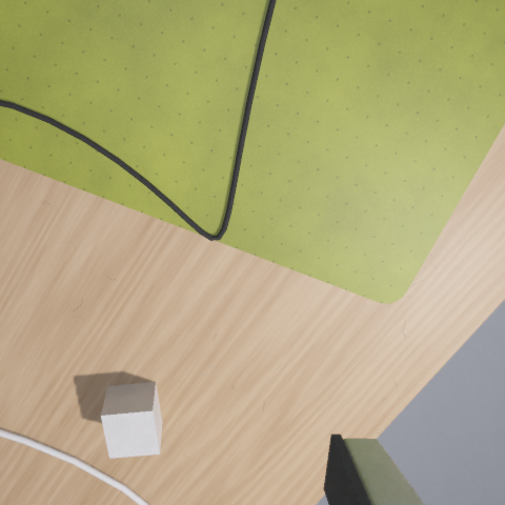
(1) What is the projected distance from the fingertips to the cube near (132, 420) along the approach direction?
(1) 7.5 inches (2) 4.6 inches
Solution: 1
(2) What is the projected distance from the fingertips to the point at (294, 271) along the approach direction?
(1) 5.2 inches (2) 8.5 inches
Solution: 2
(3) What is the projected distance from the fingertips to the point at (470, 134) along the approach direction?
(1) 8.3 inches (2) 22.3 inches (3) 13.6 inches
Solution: 1
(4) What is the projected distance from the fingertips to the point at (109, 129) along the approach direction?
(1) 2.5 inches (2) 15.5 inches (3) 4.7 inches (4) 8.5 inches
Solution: 4
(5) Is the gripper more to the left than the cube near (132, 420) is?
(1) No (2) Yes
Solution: 1
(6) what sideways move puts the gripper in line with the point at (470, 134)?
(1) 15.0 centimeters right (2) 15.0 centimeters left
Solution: 1
